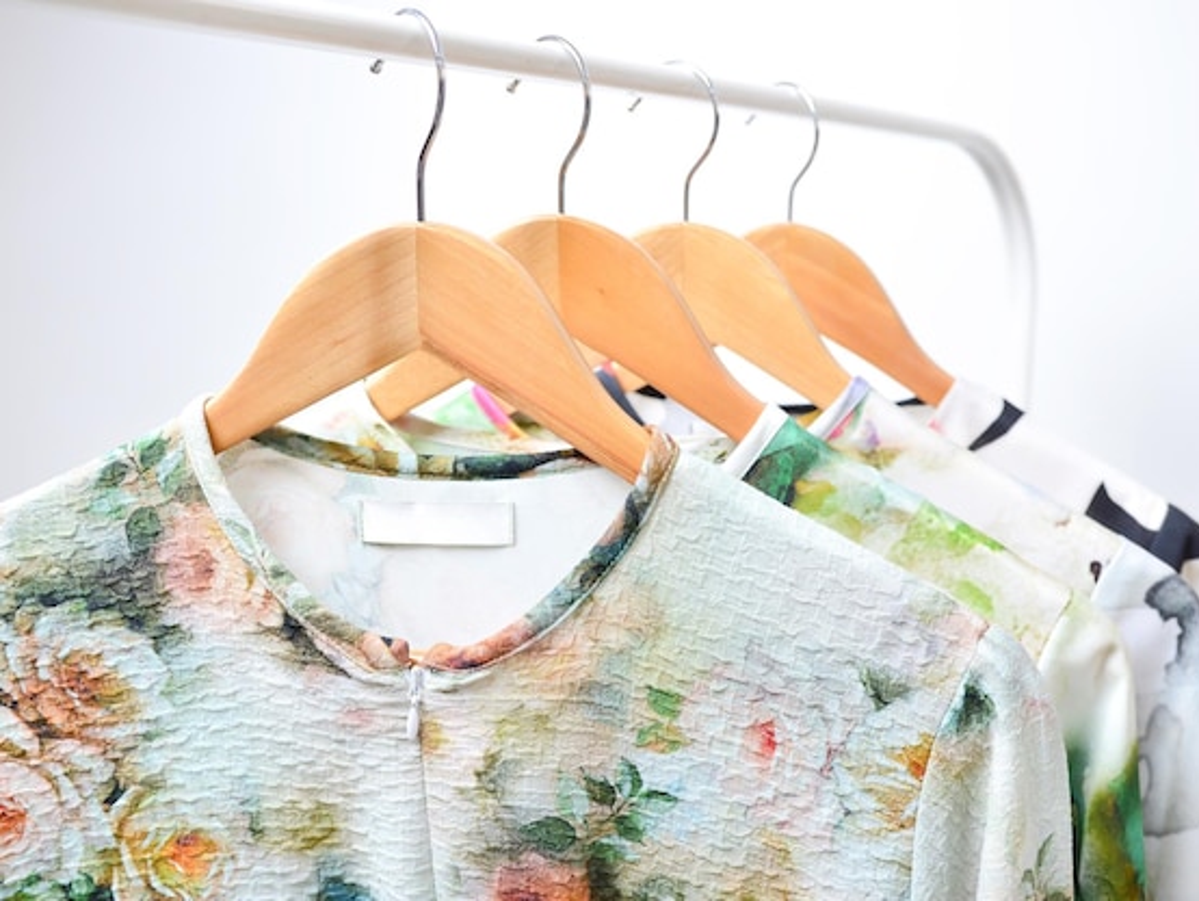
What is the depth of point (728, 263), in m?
0.841
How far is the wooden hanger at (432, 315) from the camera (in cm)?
60.2
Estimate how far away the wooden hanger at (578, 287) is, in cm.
71.4
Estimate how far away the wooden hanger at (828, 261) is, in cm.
92.1
